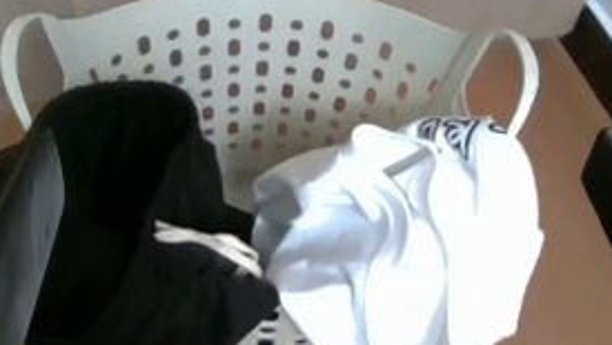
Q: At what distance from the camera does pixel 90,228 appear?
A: approx. 21.6 in
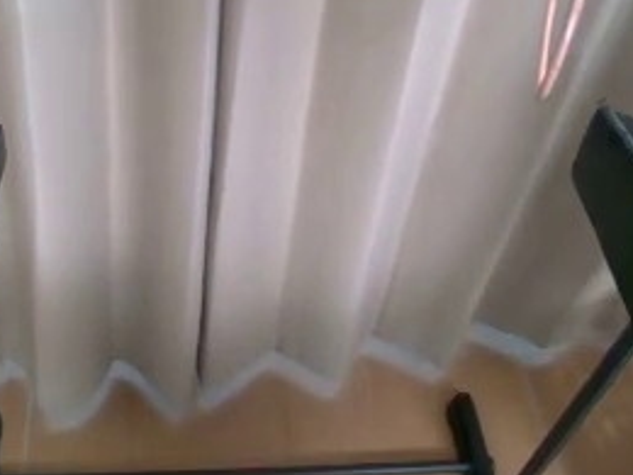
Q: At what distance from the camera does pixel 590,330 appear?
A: approx. 55.5 in
